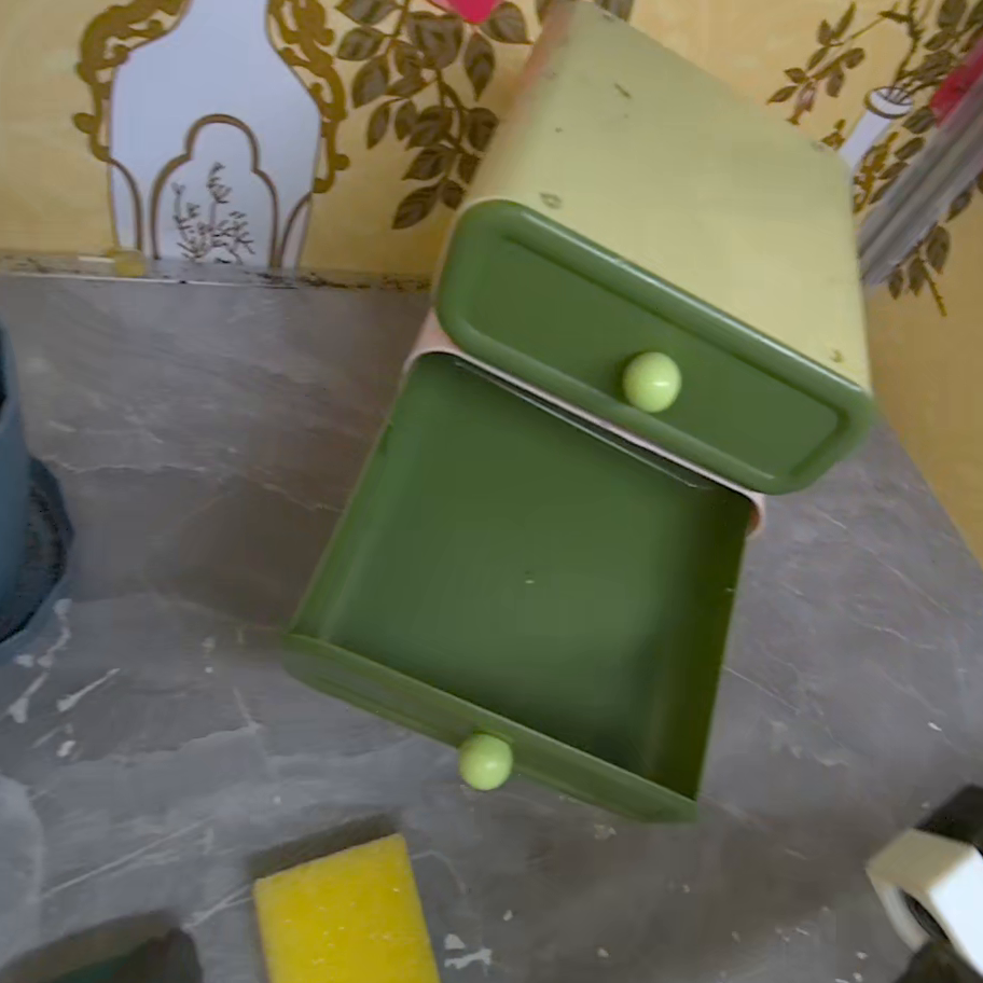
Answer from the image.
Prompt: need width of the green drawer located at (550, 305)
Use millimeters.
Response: 65 mm

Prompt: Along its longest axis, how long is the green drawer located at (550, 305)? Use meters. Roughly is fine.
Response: 0.19 m

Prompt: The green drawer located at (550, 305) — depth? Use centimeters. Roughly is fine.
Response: 30 cm

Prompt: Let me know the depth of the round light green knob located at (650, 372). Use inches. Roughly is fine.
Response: 12 in

